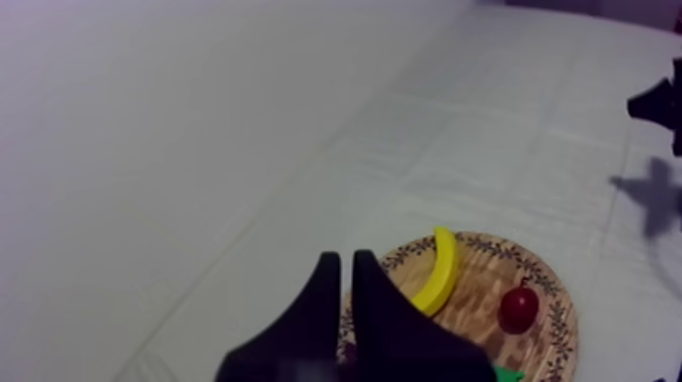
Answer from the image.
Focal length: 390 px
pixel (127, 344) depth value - 602 mm.
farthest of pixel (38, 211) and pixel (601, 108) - Pixel (601, 108).
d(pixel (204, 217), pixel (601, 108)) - 828 mm.
